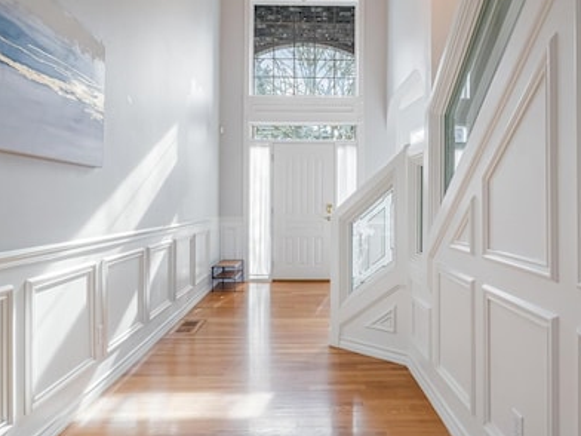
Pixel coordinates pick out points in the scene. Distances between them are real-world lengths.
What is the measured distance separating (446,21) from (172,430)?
313 cm

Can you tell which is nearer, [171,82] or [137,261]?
[137,261]

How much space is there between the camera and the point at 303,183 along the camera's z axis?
270 inches

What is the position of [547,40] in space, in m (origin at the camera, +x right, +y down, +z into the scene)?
(0.81, -0.55, 1.40)

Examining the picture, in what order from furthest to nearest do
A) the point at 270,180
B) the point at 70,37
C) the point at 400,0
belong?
the point at 270,180, the point at 400,0, the point at 70,37

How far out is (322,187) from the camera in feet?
22.4

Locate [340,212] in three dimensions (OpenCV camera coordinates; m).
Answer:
(0.38, -0.04, 3.51)

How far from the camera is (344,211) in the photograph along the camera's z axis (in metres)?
3.49

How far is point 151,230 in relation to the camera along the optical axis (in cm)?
371

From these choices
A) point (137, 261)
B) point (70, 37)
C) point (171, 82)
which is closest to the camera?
point (70, 37)

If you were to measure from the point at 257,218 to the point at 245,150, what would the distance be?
1.03 meters

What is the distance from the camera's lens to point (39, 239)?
7.06 feet

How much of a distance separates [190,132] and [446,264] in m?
3.35

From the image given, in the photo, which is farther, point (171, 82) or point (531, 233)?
point (171, 82)

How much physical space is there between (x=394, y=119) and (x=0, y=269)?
213 inches

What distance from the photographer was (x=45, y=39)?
81.7 inches

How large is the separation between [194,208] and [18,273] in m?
3.21

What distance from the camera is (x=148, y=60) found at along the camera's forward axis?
11.7ft

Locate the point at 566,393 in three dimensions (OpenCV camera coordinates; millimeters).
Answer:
(799, 505, 1331)

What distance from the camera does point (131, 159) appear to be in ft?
10.7

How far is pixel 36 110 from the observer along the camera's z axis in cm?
203

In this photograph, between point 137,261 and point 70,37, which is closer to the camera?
point 70,37

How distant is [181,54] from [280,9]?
3.01 metres
